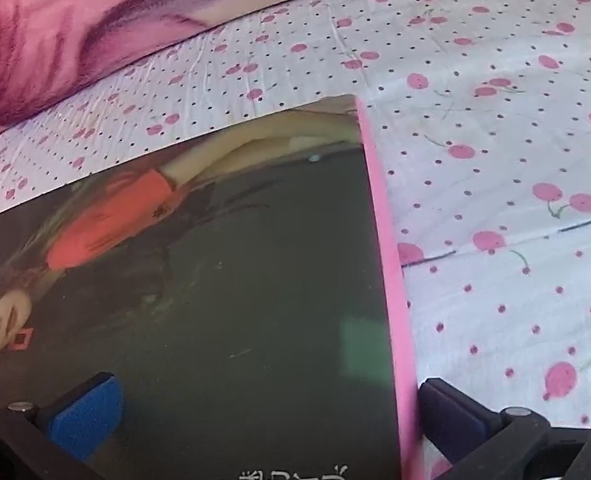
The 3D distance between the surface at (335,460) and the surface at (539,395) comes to 79 mm.
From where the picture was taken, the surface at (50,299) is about 180 mm away.
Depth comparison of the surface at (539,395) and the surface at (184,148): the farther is the surface at (184,148).
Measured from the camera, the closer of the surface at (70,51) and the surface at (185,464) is the surface at (185,464).
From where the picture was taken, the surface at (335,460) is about 107 mm away.
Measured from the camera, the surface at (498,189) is 200 mm away.
